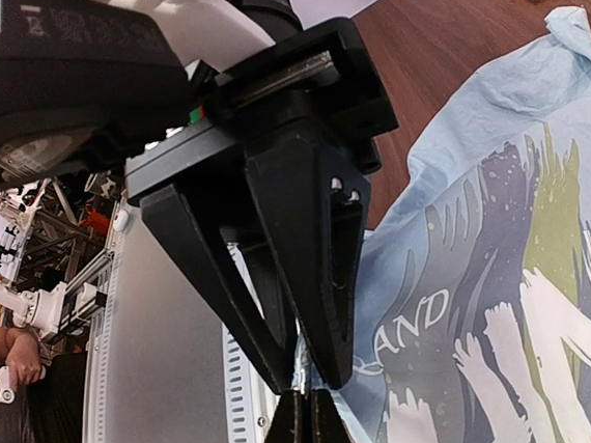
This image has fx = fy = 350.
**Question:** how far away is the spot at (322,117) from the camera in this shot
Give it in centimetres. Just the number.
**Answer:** 10.5

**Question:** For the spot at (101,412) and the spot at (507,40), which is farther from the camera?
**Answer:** spot at (101,412)

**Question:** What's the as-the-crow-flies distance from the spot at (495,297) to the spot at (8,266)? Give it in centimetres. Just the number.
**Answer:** 342.0

